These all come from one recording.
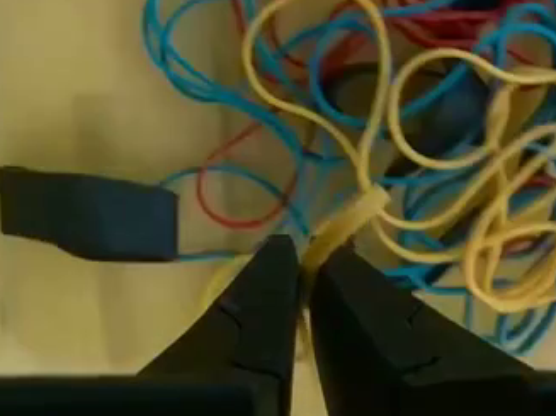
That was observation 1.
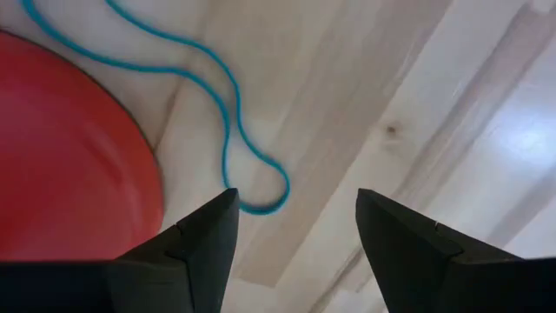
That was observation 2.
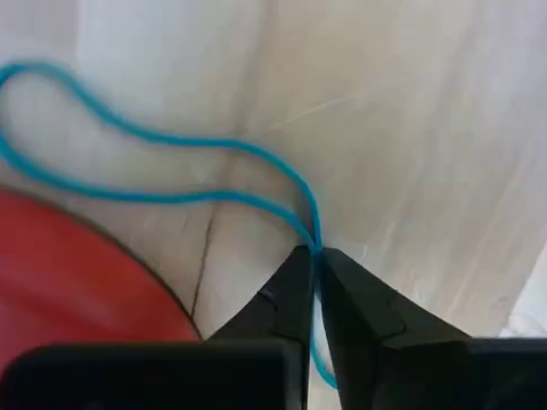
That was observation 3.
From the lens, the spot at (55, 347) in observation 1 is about 7.1 inches away.
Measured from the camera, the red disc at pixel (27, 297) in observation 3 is 3.5 inches away.
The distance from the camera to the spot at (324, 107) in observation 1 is 6.1 inches.
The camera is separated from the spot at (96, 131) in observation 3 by 3.0 inches.
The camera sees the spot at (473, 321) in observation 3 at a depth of 3.8 inches.
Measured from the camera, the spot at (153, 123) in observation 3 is 3.0 inches away.
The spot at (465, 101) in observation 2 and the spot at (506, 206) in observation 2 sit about 3.2 inches from each other.
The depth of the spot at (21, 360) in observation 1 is 7.1 inches.
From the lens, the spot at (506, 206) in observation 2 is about 6.8 inches away.
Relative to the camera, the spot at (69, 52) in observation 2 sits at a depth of 4.5 inches.
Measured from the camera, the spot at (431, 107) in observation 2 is 5.5 inches away.
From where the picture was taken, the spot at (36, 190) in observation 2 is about 4.4 inches away.
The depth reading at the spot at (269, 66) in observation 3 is 2.9 inches.
